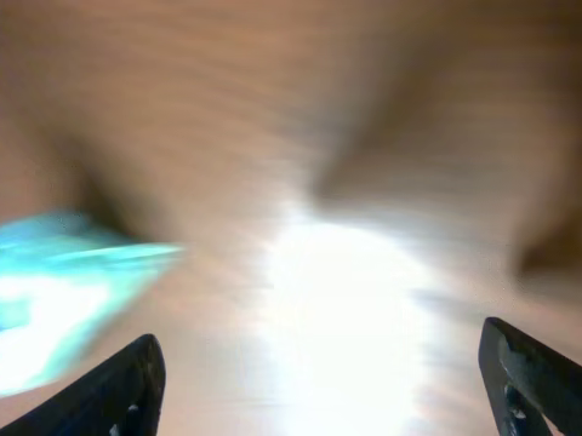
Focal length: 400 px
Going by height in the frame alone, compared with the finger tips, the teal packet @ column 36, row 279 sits higher.
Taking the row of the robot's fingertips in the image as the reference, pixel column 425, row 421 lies below it.
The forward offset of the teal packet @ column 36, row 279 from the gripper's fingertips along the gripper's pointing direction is 47 mm.
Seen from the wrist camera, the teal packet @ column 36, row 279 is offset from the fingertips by 99 mm to the left.
